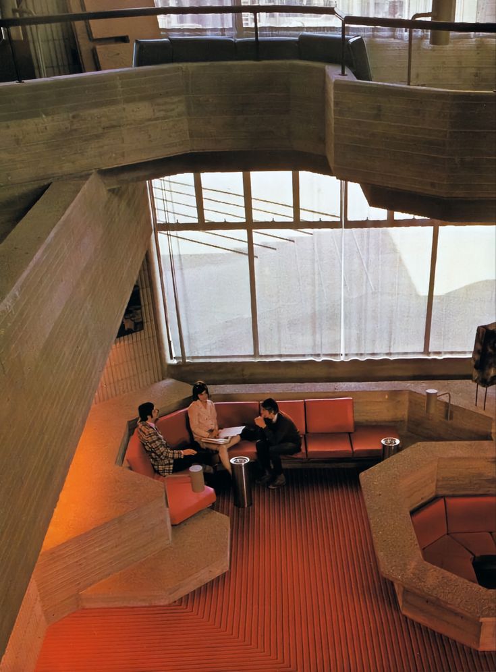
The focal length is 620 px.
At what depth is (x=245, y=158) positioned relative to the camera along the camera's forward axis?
6.48 metres

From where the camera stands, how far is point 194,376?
930 centimetres

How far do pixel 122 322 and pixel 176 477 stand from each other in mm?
2319

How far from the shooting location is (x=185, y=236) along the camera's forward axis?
8.52 meters

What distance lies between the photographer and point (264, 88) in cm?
594

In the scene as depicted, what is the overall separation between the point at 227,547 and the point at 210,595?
1.65 feet

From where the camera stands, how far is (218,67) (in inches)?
231

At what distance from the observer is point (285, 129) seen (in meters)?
6.08

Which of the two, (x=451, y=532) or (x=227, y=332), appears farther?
(x=227, y=332)

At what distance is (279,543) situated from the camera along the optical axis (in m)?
6.98

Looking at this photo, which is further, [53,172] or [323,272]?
[323,272]

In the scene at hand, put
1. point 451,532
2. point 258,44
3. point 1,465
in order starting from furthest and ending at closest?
1. point 451,532
2. point 258,44
3. point 1,465

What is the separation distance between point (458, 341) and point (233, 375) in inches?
131

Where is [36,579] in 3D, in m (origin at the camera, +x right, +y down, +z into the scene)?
(-1.93, 2.23, 5.68)

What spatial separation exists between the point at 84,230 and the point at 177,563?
11.6ft

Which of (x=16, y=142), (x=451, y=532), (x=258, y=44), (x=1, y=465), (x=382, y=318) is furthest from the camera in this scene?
(x=382, y=318)

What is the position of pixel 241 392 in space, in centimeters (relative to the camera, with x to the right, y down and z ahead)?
(-9, 79, 870)

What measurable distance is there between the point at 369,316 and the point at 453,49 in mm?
3524

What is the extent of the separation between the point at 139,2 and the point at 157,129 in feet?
8.53

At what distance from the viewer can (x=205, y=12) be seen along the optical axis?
5.51 m

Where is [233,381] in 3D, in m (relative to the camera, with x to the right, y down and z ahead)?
(-0.21, 0.69, 9.34)

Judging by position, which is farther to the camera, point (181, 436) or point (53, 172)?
point (181, 436)

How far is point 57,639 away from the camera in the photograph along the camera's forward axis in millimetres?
5797
